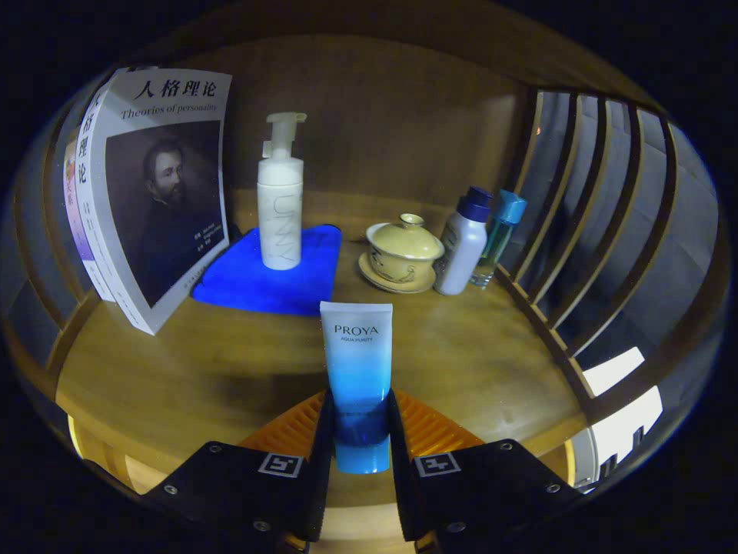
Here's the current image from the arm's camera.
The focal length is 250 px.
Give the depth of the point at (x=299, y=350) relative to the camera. 188 millimetres
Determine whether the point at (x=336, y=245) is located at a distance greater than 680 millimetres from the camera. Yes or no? No
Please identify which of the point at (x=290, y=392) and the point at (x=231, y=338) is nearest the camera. The point at (x=290, y=392)
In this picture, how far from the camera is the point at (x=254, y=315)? 209 millimetres
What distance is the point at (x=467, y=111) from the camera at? 245 millimetres
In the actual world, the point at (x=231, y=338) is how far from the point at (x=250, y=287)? 57 millimetres
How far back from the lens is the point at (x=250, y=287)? 212 millimetres
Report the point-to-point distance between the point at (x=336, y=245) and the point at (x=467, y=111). 278 millimetres
